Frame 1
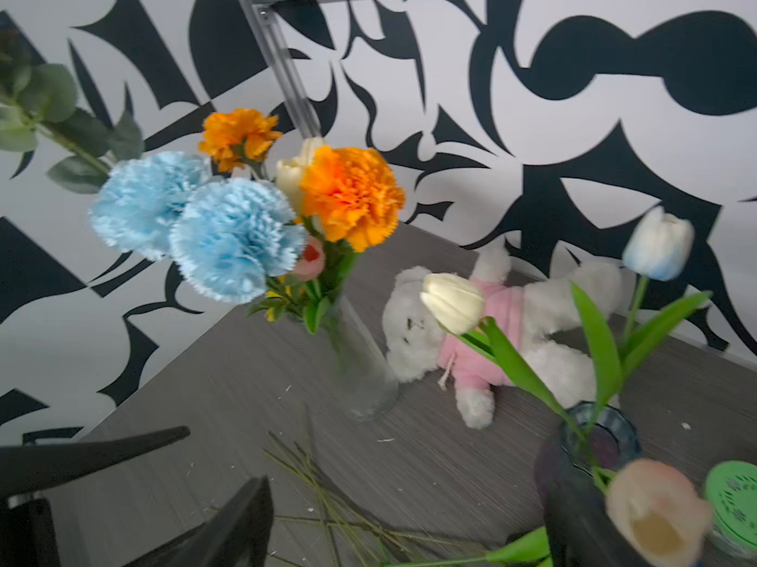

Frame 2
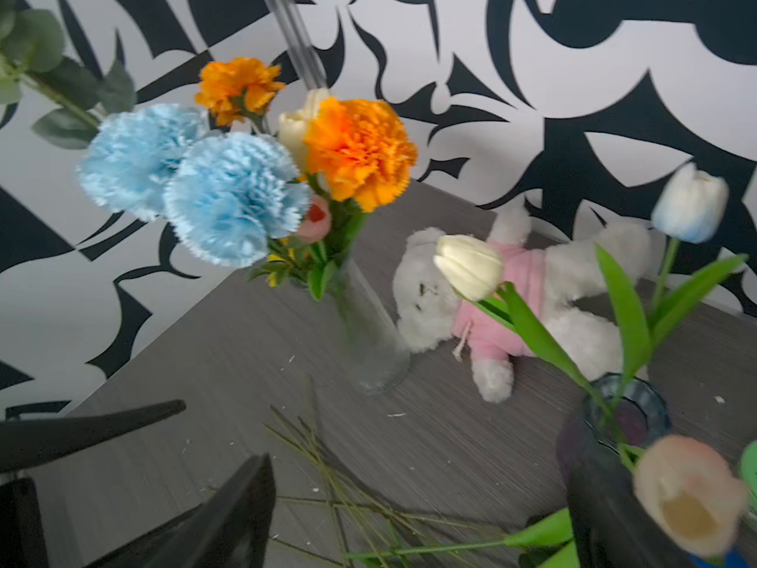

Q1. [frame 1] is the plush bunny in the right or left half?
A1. right

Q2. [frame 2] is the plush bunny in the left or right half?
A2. right

